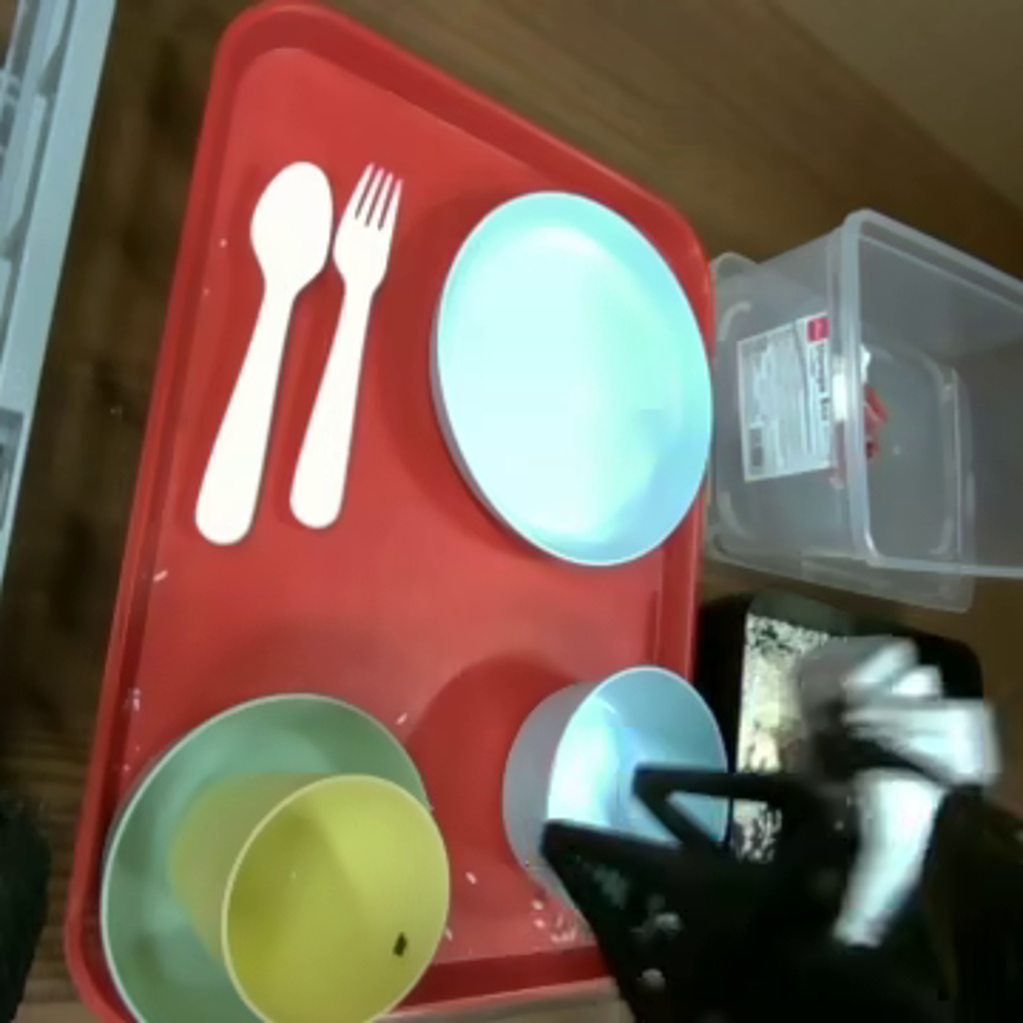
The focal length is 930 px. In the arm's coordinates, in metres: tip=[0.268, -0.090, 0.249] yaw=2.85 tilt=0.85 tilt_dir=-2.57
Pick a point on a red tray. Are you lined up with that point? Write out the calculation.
Red tray: pixel (399, 603)
Going straight down, the gripper lands at: (7, 704)
Offset right in the image ≈ 0.149 m
Offset up in the image ≈ 0.039 m
Image right, in the arm's axes = (cos(yaw), sin(yaw)) = (cos(2.85), sin(2.85)) = (-0.958, 0.287)
Image up, in the arm's axes = (-sin(yaw), cos(yaw)) = (-0.287, -0.958)
Move = offset right × image right + offset up × image up = 0.149 × (-0.958, 0.287) + 0.039 × (-0.287, -0.958) = (-0.154, 0.005) m
Goal = tip + move = (0.268, -0.090) + (-0.154, 0.005) = (0.114, -0.085) m
Length of the move = √((-0.154)² + 0.005²) = 0.154 m
Lined up (within 0.02 m)? 0.154 ≥ 0.02, so no
